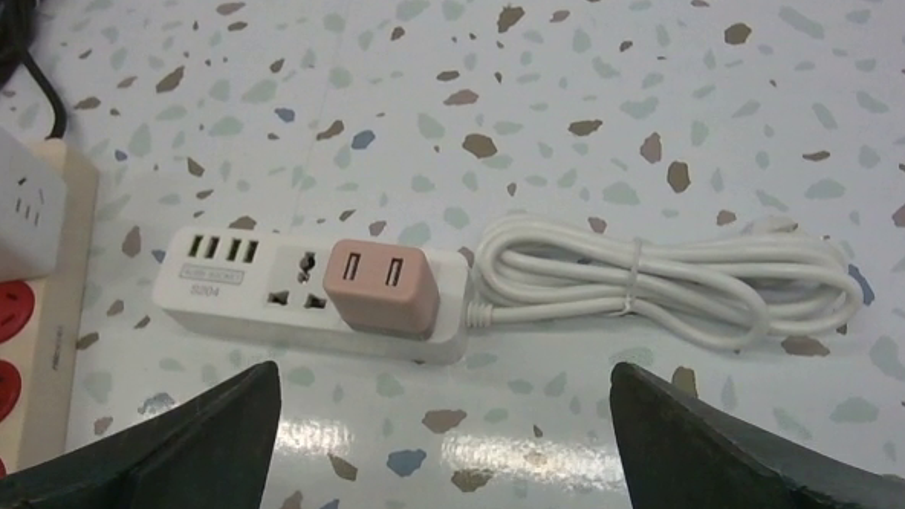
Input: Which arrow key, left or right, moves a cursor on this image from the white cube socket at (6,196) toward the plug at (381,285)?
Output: Right.
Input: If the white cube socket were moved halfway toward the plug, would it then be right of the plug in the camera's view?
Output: No.
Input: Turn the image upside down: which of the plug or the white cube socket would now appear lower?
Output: The white cube socket.
